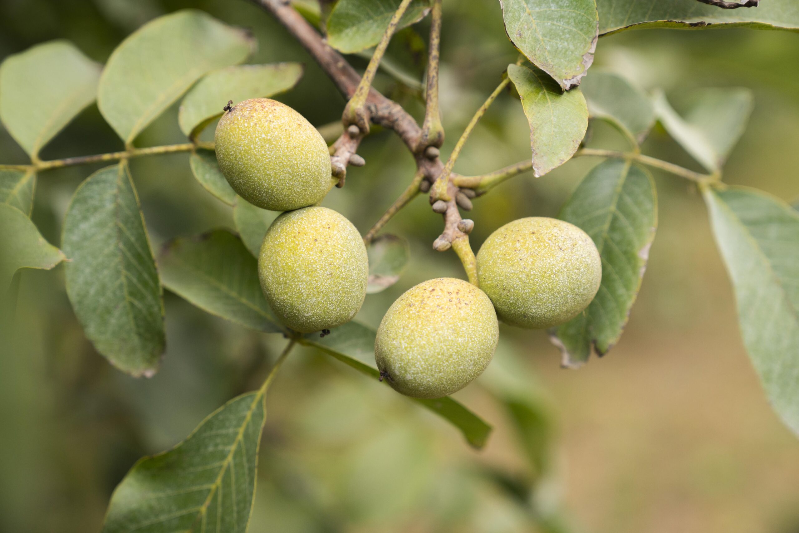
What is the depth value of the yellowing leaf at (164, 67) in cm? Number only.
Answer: 36.8
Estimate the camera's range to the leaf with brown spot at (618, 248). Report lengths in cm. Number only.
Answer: 33.2
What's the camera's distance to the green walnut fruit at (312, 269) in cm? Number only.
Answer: 27.1
